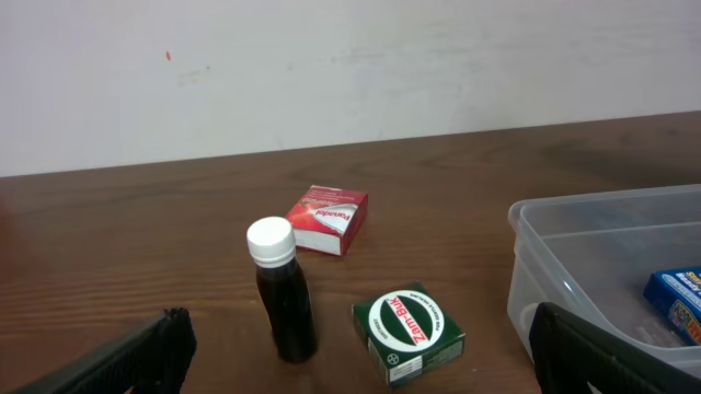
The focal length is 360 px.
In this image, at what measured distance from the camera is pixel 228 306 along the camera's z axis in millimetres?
320

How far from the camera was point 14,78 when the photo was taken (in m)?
0.52

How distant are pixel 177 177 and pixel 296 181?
0.19 m

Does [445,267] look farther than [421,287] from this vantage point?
Yes

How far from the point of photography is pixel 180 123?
0.57 metres

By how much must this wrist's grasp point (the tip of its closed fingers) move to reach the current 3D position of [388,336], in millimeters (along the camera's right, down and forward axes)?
(25, 65, 157)

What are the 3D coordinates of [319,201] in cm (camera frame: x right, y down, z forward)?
(-3.9, 0.5, 39.7)

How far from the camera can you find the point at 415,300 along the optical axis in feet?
0.91

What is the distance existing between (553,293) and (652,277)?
0.461 ft

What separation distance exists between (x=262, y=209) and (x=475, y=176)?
293 mm

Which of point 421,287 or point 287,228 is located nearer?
point 287,228

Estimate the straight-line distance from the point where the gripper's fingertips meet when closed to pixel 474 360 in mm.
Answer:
206

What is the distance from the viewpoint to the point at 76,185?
554mm

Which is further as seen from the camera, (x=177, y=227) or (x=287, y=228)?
(x=177, y=227)

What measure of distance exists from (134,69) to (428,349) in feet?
1.83

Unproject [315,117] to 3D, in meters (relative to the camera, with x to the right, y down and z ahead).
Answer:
(-0.063, -0.132, 0.587)

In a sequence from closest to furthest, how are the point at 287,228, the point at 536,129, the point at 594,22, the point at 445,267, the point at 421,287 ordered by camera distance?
the point at 287,228, the point at 421,287, the point at 445,267, the point at 594,22, the point at 536,129

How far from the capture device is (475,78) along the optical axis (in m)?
0.57

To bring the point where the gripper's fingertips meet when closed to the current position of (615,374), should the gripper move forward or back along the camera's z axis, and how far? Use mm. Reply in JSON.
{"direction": "back", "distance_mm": 30}

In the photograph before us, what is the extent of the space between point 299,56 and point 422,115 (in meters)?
0.22

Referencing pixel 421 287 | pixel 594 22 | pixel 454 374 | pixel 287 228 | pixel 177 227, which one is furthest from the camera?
pixel 594 22

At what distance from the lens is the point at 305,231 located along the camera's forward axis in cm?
36.5

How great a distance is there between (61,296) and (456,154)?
0.52 m

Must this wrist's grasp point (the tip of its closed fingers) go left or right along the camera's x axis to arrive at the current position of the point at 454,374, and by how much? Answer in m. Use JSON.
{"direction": "right", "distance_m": 0.072}

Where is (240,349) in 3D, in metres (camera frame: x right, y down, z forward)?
(-0.090, 0.121, 0.281)

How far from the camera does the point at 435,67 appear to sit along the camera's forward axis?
0.56 meters

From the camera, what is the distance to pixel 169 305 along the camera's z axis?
32.6 cm
